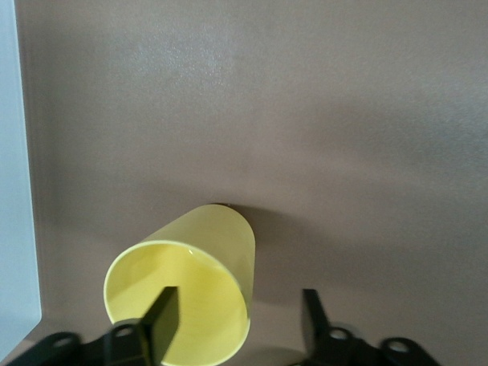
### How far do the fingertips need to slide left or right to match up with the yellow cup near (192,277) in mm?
left: 37mm

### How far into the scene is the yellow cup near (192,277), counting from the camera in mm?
220mm

